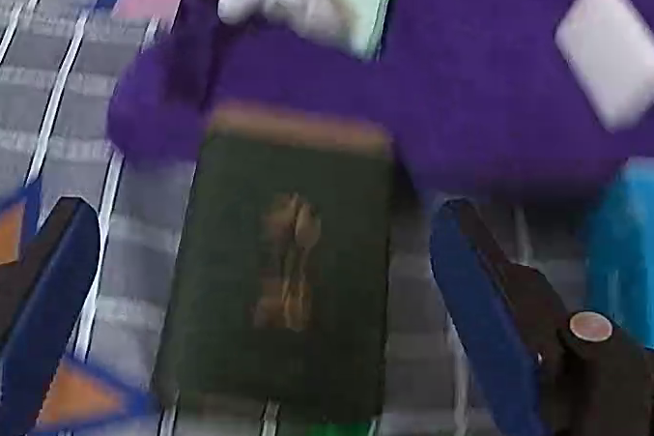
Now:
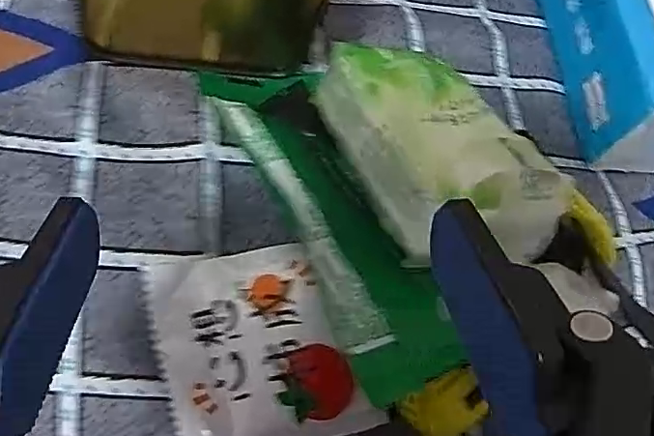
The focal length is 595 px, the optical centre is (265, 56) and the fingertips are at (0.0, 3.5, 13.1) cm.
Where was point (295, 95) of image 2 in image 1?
out of view
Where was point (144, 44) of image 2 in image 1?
[210, 400]
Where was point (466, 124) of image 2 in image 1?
out of view
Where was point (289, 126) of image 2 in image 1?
out of view
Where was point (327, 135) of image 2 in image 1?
out of view
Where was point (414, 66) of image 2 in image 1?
out of view
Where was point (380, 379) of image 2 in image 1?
out of view
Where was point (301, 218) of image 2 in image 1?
out of view
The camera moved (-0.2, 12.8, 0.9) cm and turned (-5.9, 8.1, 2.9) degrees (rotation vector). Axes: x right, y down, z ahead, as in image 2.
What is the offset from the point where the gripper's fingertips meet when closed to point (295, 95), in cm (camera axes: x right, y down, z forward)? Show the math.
In image 1: out of view, so can't triangulate
Depth by eye ≈ 20.6 cm
Right of the camera = (x - centre x) * depth / focal length = (295 - 265) * 20.6 / 595 = 1.0 cm
Down from the camera = (y - centre y) * depth / focal length = (95 - 56) * 20.6 / 595 = 1.4 cm
From the fingertips = (right, down, depth) - fingertips = (1.0, 1.4, 20.6) - (0.0, 3.5, 13.1) = (1.0, -2.1, 7.5) cm
If I closed now, would that point be between the fingertips? no
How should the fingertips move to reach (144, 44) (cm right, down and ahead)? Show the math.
In image 1: (210, 400)
Lens distortion: too large to triangulate
Depth by eye ≈ 20.8 cm
Right of the camera = (x - centre x) * depth / focal length = (144 - 265) * 20.8 / 595 = -4.2 cm
Down from the camera = (y - centre y) * depth / focal length = (44 - 56) * 20.8 / 595 = -0.4 cm
From the fingertips = (right, down, depth) - fingertips = (-4.2, -0.4, 20.8) - (0.0, 3.5, 13.1) = (-4.2, -3.9, 7.7) cm
If I closed now, would that point be between the fingertips? no
